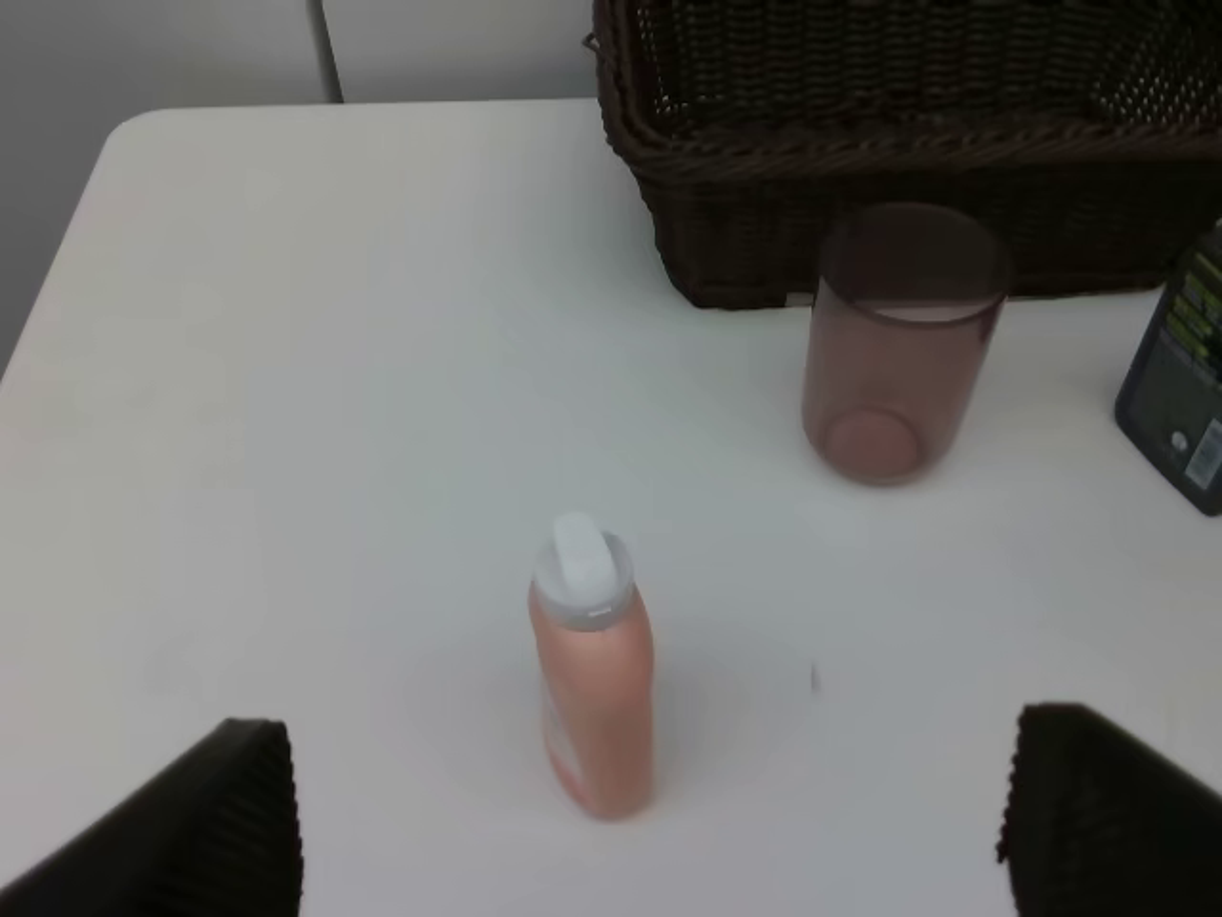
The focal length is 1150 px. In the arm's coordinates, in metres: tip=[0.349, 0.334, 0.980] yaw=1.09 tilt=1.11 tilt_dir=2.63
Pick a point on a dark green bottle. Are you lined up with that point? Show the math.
Dark green bottle: pixel (1173, 383)
Spot straight below the gripper: below the picture
Error right in the picture ≈ 0.221 m
Error up in the picture ≈ 0.249 m
Picture right, in the arm's axes = (cos(yaw), sin(yaw)) = (cos(1.09), sin(1.09)) = (0.462, 0.887)
Picture up, in the arm's axes = (-sin(yaw), cos(yaw)) = (-0.887, 0.462)
Move = error right * picture right + error up * picture up = 0.221 * (0.462, 0.887) + 0.249 * (-0.887, 0.462) = (-0.119, 0.311) m
Goal = tip + move = (0.349, 0.334) + (-0.119, 0.311) = (0.230, 0.645) m
Distance to move = sqrt((-0.119)^2 + 0.311^2) = 0.333 m
Lined up (within 0.02 m)? 0.333 >= 0.02, so no
